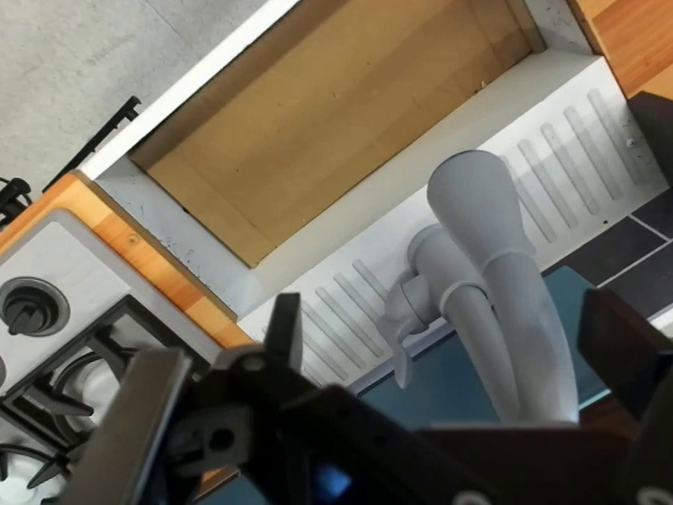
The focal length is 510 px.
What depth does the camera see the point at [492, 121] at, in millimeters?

377 mm.

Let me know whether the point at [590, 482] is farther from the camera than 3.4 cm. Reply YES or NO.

YES.

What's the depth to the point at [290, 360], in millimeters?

125 mm.

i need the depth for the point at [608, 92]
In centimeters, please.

34.5 cm.

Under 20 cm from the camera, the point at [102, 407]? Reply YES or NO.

NO.

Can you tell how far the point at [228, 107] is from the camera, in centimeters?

42.4 cm.

